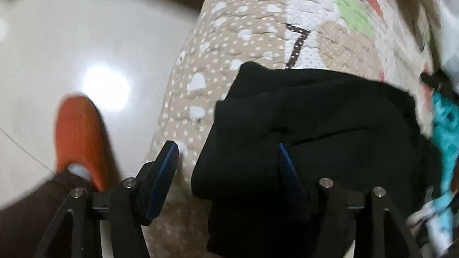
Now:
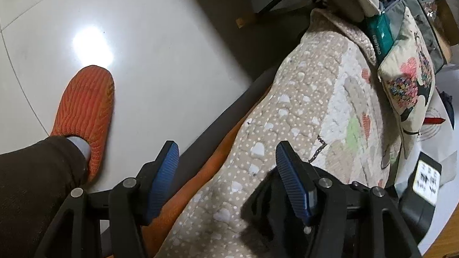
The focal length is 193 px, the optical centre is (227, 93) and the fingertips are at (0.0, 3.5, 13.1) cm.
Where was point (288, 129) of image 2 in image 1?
[233, 37]
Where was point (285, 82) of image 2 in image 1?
out of view
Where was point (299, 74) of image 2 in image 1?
out of view
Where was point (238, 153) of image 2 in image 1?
[172, 101]
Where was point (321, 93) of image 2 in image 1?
out of view
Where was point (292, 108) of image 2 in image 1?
[231, 10]
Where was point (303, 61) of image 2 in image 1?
out of view
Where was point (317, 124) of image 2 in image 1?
[278, 11]
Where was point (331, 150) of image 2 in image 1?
[322, 37]
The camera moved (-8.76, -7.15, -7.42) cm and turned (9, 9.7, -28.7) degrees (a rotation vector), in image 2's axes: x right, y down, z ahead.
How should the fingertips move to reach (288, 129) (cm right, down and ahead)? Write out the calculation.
Same point in image 1: (233, 37)
Lens distortion: small
Without the rotation = (233, 37) rotated by (-9, -9.7, 28.7) degrees = (220, 69)
Disparity in x = 220 - 288 = -68 px
Pixels from centre = 220 - 227 = -7 px
Depth = (focal length · move right - pixels from centre · move ahead) / disparity = (193 · (-8.76) - (-7) · (-7.42)) / (-68) = (-1690.68 - 51.94) / (-68) = -1742.62 / (-68) = 25.6 cm
Right of the camera ≈ 8.5 cm
Down from the camera ≈ 5.0 cm
Offset = (right, down, depth) - fingertips = (8.5, 5.0, 25.6) - (0.0, 3.5, 13.1) = (8.5, 1.5, 12.5) cm
Between the fingers? no
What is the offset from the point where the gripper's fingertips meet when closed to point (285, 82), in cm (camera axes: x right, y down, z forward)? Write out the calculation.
Same point in image 1: out of view, so can't triangulate
Depth by eye ≈ 30.0 cm
Right of the camera ≈ 9.4 cm
Down from the camera ≈ -1.8 cm
Offset = (right, down, depth) - fingertips = (9.4, -1.8, 30.0) - (0.0, 3.5, 13.1) = (9.4, -5.3, 16.9) cm
Between the fingers? no
